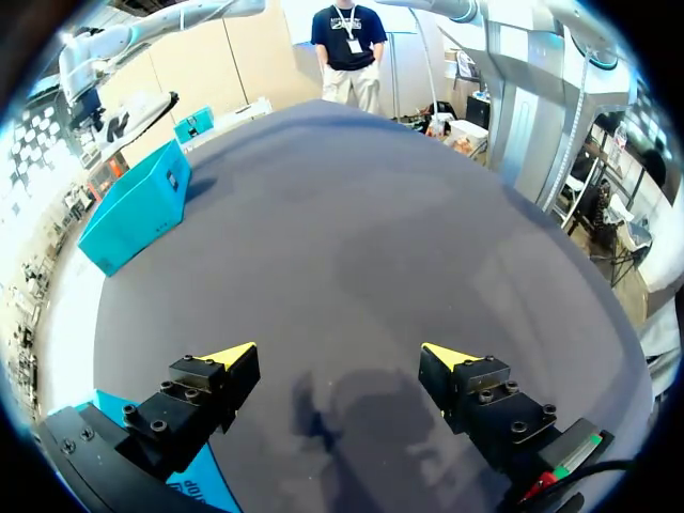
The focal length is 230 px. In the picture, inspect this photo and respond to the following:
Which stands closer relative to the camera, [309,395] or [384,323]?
[309,395]

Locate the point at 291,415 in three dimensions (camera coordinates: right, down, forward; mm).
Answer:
(-49, 154, 185)

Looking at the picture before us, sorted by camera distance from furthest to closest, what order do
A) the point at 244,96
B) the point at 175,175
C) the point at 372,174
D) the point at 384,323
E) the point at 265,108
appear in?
the point at 244,96
the point at 265,108
the point at 175,175
the point at 372,174
the point at 384,323

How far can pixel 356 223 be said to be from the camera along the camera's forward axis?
1.085 feet

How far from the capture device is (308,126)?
2.078 ft

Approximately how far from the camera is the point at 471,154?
5.560ft

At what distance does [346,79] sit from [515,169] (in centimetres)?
133.2

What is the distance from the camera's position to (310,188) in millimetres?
403

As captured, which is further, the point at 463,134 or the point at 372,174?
the point at 463,134

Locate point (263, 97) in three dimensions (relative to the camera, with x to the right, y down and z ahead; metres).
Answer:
(-0.699, -1.488, 1.574)

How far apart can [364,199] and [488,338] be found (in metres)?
0.277

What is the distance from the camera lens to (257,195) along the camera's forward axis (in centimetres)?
42.0

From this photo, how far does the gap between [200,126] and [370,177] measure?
1557mm

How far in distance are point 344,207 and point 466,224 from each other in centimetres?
19.4

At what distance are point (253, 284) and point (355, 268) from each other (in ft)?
0.450

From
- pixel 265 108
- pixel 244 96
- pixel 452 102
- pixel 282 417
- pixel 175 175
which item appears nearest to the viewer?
pixel 282 417

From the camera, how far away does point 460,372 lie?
0.216 feet

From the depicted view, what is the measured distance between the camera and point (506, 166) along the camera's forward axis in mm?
550

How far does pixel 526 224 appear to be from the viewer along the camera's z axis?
28.7cm

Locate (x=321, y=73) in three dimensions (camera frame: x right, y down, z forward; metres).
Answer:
(-0.186, -1.829, 1.629)

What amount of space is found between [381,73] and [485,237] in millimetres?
2442

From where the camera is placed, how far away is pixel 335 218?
0.344 m

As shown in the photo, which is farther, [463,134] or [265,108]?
[463,134]
